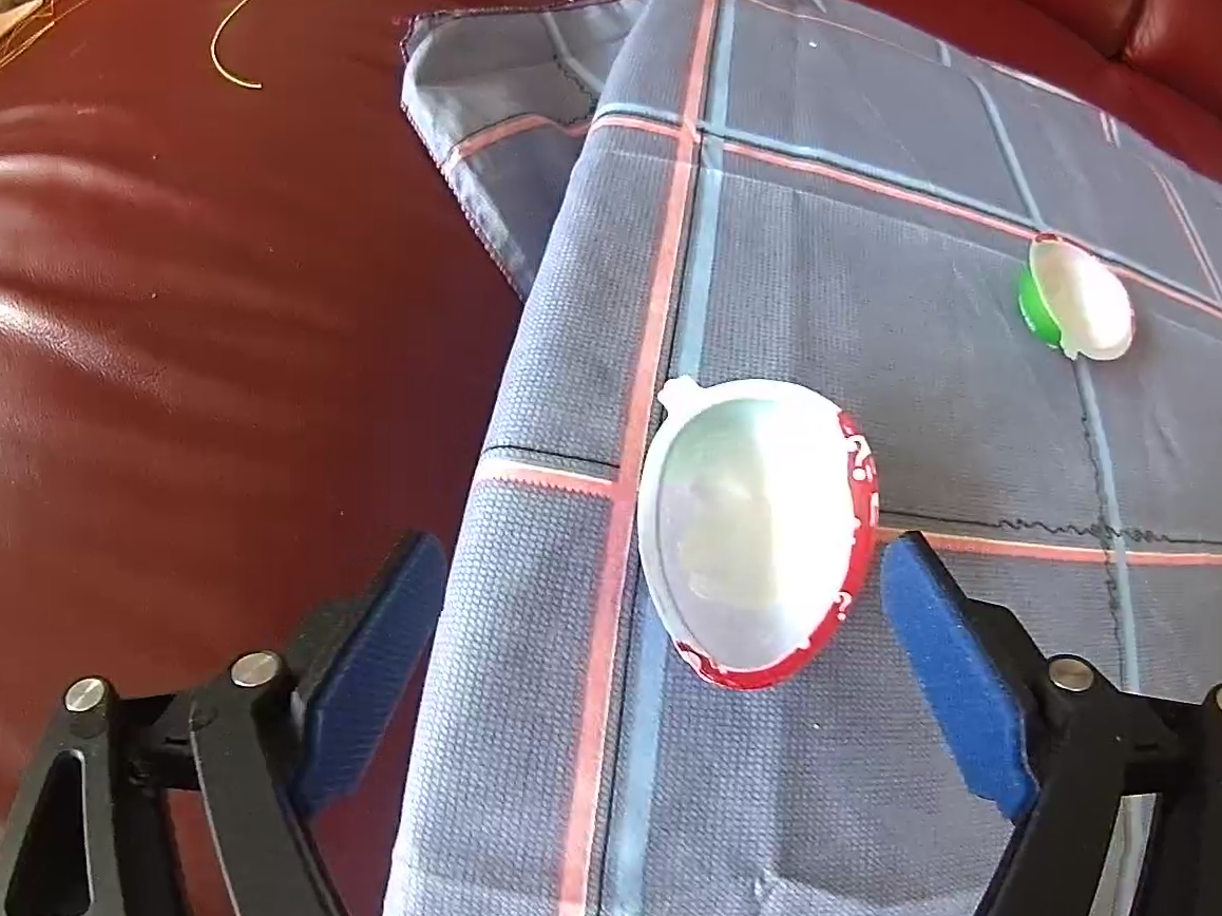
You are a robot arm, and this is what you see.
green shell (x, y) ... (1080, 316)
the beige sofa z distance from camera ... beige sofa not visible
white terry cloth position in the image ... not found
